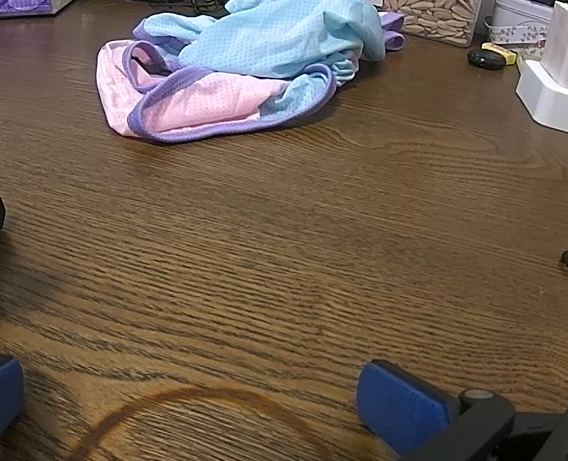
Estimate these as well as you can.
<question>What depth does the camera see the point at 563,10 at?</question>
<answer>33.0 centimeters</answer>
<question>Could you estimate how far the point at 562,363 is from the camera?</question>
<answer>17.6 centimeters</answer>
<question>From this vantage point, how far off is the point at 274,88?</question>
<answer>29.8 centimeters</answer>
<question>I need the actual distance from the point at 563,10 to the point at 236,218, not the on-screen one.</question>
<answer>30.1 centimeters</answer>
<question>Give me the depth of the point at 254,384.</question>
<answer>15.6 centimeters</answer>
